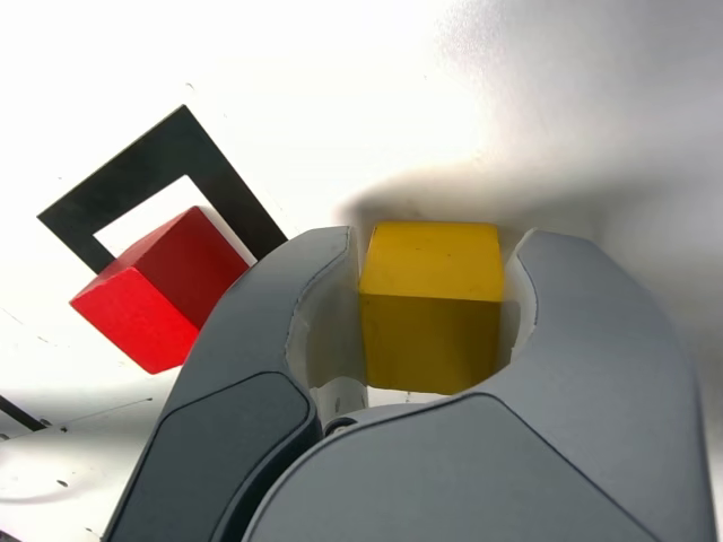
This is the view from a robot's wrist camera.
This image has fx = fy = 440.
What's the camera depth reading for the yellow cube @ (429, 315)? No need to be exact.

approximately 12 centimeters

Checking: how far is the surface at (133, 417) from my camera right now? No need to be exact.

approximately 27 centimeters

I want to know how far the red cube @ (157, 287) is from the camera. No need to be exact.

approximately 14 centimeters

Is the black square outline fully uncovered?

No, it is partly covered by the red cube.

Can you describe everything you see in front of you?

A yellow cube sits between my two grey gripper fingers, above a pale, shiny surface. To the left, a red cube overlaps a black square outline with a white middle. There are small dark marks and specks on the surface, and part of a black line shows at the left edge.

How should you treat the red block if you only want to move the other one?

Leave it alone and avoid bumping it.

